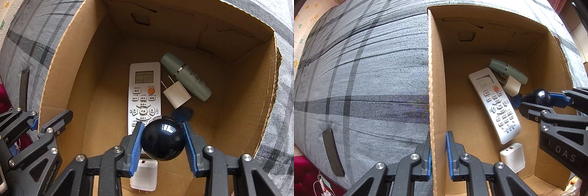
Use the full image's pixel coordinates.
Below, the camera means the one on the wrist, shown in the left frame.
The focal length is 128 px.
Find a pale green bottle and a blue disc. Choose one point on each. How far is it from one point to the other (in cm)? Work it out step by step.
Pale green bottle: pixel (186, 77), depth ≈ 17.3 cm
Blue disc: pixel (183, 114), depth ≈ 18.8 cm
Gap in the image plane ≈ 5.4 cm
Depth gap = 18.8 − 17.3 = 1.5 cm
Straight-line distance = √(gap in the image plane² + depth gap²) = √(5.4² + 1.5²) = 5.6 cm
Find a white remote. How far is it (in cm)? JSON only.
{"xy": [144, 95], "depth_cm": 18.0}
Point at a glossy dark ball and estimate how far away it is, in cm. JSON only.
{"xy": [163, 140], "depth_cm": 9.2}
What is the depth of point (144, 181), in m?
0.160
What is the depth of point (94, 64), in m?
0.177
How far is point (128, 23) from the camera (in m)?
0.173
